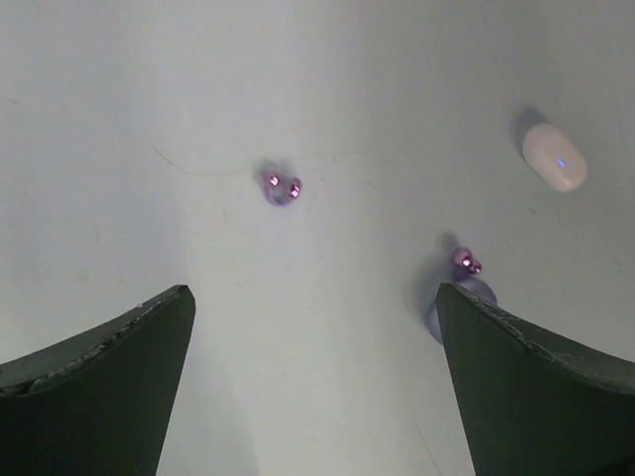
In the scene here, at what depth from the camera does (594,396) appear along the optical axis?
0.209 feet

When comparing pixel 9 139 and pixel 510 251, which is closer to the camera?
pixel 9 139

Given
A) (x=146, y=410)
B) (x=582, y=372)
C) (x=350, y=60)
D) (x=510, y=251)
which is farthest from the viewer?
(x=510, y=251)

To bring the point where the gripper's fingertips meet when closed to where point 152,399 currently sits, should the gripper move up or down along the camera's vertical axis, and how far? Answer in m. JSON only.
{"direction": "down", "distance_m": 0.025}

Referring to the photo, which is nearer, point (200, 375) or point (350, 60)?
point (200, 375)

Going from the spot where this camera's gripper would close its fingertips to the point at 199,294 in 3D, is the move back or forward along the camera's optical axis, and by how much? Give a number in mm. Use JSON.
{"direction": "forward", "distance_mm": 175}

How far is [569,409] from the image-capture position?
0.231ft

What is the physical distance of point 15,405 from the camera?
6.3cm

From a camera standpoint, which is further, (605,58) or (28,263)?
(605,58)

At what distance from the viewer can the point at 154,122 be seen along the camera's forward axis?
0.31 m

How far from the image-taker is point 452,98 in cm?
36.9

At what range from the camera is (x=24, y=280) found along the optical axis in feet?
0.97

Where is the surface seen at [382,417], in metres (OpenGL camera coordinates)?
(0.055, -0.153, -0.362)

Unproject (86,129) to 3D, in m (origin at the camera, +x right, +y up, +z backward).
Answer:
(-0.165, 0.078, -0.303)

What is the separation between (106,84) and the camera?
1.002 feet

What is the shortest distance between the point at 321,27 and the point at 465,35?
12.9 centimetres

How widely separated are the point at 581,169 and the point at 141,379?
40.0 centimetres

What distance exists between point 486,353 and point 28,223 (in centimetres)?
31.3

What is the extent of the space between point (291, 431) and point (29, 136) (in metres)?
0.29

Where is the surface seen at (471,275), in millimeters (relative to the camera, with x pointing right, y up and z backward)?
(133, -32, -368)

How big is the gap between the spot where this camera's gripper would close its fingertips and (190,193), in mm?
202

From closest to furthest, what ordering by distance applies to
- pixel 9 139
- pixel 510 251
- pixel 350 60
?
pixel 9 139, pixel 350 60, pixel 510 251

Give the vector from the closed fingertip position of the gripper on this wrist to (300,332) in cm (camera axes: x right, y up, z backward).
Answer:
(-1.3, -5.7, -19.3)

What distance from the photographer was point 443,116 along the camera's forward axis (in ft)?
1.20

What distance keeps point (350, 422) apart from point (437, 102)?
0.28m

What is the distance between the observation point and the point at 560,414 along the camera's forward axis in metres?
0.07

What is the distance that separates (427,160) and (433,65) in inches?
3.18
